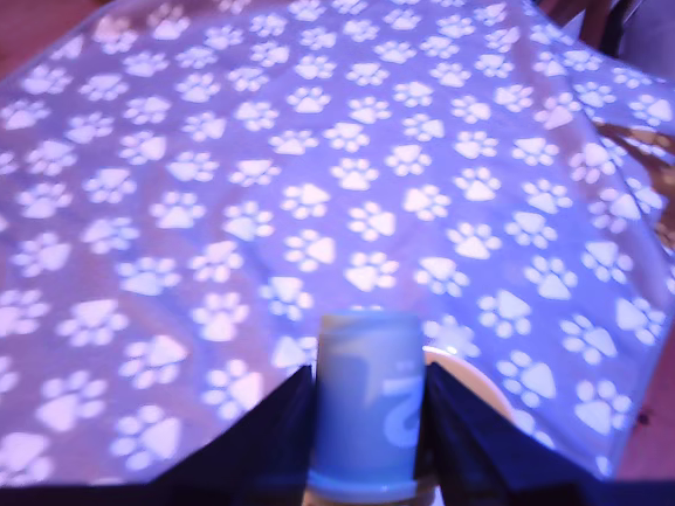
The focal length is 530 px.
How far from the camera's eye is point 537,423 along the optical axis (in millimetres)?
279

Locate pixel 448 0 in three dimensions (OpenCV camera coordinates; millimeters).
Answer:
(109, -248, 525)

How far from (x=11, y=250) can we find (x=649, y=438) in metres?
0.387

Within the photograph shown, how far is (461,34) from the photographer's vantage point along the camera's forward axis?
492 millimetres

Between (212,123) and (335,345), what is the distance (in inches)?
12.89

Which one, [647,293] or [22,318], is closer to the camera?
[22,318]

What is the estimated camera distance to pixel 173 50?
456 mm

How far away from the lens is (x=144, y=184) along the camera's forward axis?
370 millimetres

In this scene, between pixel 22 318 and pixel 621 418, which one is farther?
pixel 22 318

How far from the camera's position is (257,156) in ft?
1.281

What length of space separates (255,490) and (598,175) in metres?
0.370

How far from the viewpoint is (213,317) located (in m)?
0.311

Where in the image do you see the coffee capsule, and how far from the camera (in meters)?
(369, 403), 0.110 meters

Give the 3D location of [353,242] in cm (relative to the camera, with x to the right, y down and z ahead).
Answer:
(1.1, -0.7, 34.9)

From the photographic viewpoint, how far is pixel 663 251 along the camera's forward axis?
13.58 inches

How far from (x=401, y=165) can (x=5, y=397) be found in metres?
0.286

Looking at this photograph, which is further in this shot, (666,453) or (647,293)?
(647,293)

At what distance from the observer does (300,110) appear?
1.384 feet
